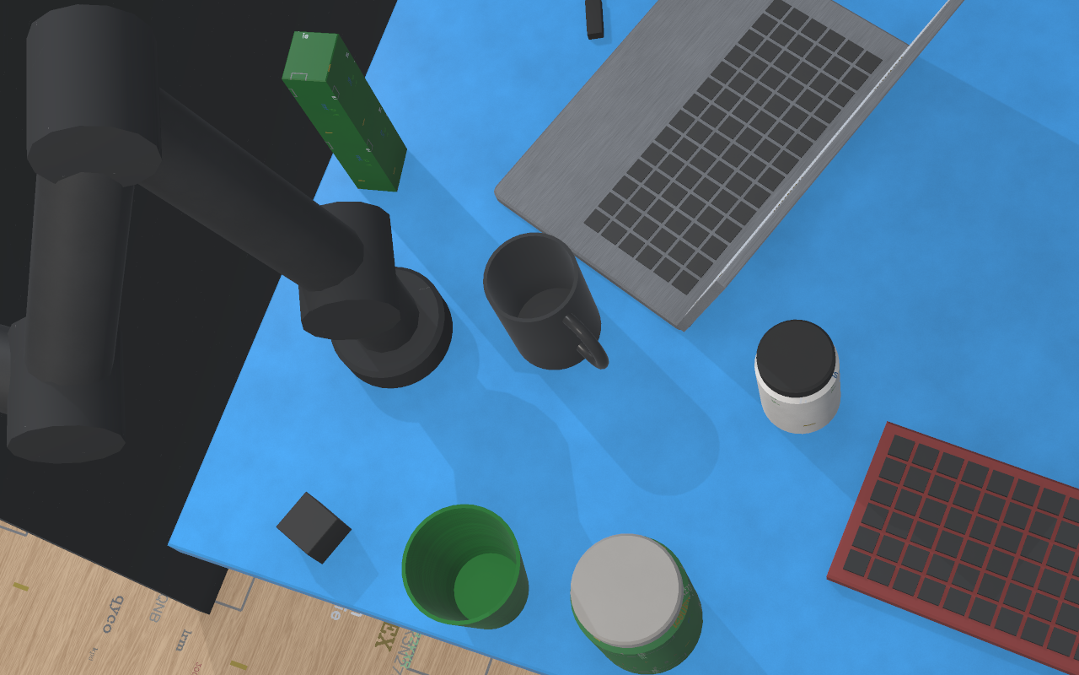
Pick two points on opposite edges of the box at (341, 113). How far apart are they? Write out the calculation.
Real span ≈ 5.5 cm
Endpoints: (317, 128), (373, 94)
Span in the image = sqrt((373 - 317)^2 + (128 - 94)^2) = 66 px
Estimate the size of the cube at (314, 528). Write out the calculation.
Real span ≈ 4.8 cm
Endpoints: (291, 509), (335, 547)
Span in the image = sqrt((335 - 291)^2 + (547 - 509)^2) = 58 px
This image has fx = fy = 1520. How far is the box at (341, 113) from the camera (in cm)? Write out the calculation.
Depth = focal length * real span / span in the image = 1520 * 5.5 / 66 = 126.7 cm
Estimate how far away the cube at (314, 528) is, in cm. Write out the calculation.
Depth = focal length * real span / span in the image = 1520 * 4.8 / 58 = 125.8 cm
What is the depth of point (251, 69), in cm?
182.2
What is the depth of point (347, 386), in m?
1.277
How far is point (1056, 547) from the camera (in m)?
1.101
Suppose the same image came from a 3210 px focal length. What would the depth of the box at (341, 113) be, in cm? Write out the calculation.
Depth = focal length * real span / span in the image = 3210 * 5.5 / 66 = 267.5 cm
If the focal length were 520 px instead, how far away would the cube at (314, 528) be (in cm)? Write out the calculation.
Depth = focal length * real span / span in the image = 520 * 4.8 / 58 = 43.0 cm
